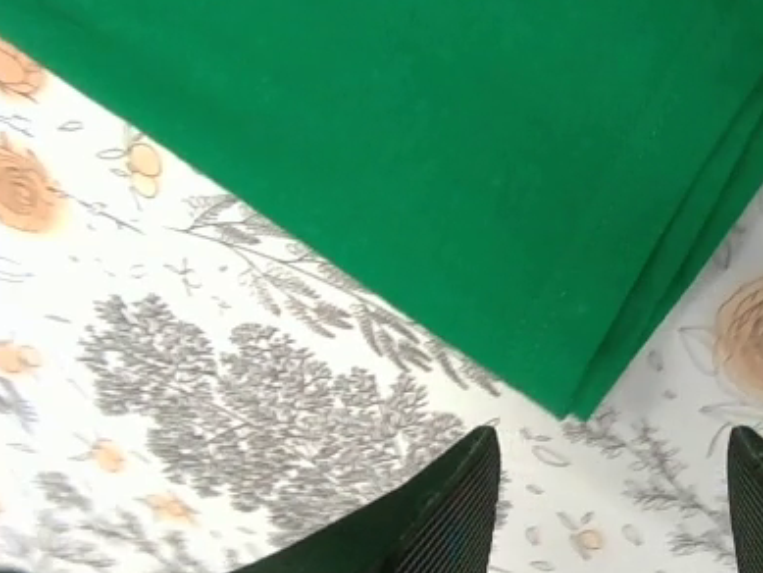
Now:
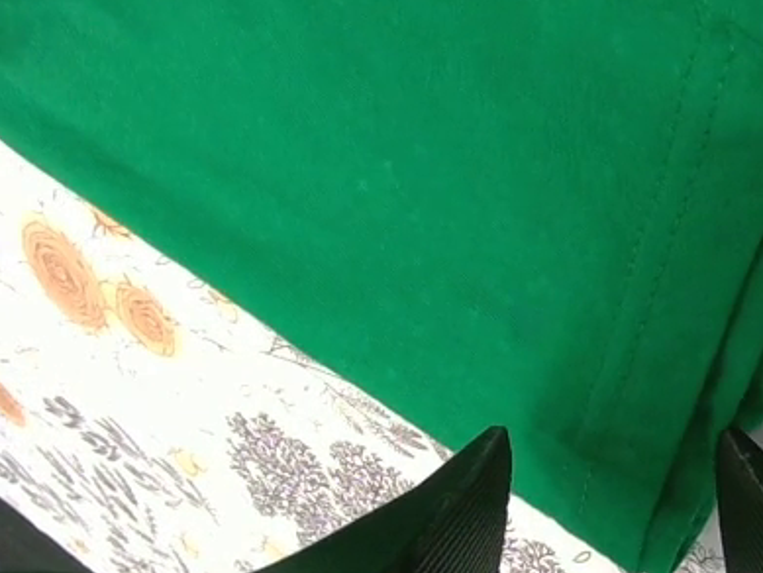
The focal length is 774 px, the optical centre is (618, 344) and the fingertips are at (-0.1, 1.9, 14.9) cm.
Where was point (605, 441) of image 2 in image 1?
[564, 300]
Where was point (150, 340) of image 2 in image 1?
[11, 213]
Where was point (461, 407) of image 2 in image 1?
[431, 271]
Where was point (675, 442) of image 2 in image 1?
[619, 305]
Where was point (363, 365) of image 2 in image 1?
[335, 232]
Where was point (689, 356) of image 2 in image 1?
[643, 232]
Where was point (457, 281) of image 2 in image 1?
[449, 164]
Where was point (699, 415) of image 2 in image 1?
[640, 282]
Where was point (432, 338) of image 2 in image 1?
[413, 211]
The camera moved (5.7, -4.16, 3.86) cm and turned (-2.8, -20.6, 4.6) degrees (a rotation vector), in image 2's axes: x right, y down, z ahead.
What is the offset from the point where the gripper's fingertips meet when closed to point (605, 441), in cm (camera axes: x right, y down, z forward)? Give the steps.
In image 1: (564, 300)
Lens distortion: small
Corrected for the turn = (564, 300) rotated by (2.8, 20.6, -4.6) degrees = (844, 252)
Shift in x = 844 - 605 = 239 px
Pixels from centre = 844 - 618 = 226 px
Depth = (focal length · move right - pixels from centre · move ahead) / shift = (774 · 5.7 - 226 · 3.86) / 239 = (4411.8 - 872.36) / 239 = 3539.44 / 239 = 14.8 cm
Right of the camera = (x - centre x) · depth / focal length = (605 - 618) · 14.8 / 774 = -0.2 cm
Down from the camera = (y - centre y) · depth / focal length = (441 - 344) · 14.8 / 774 = 1.9 cm
From the fingertips = (right, down, depth) - fingertips = (-0.2, 1.9, 14.8) - (-0.1, 1.9, 14.9) = (-0.1, 0.0, -0.1) cm
Between the fingers? yes
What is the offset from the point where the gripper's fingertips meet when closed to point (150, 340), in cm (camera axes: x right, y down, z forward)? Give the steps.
In image 1: (11, 213)
Lens distortion: small
Corrected for the turn = (11, 213) rotated by (2.8, 20.6, -4.6) degrees = (363, 231)
Shift in x = 363 - 150 = 213 px
Pixels from centre = 363 - 618 = -255 px
Depth = (focal length · move right - pixels from centre · move ahead) / shift = (774 · 5.7 - (-255) · 3.86) / 213 = (4411.8 - (-984.3)) / 213 = 5396.1 / 213 = 25.3 cm
Right of the camera ≈ -15.5 cm
Down from the camera ≈ -0.1 cm
From the fingertips = (right, down, depth) - fingertips = (-15.5, -0.1, 25.3) - (-0.1, 1.9, 14.9) = (-15.4, -2.0, 10.4) cm
Between the fingers? no
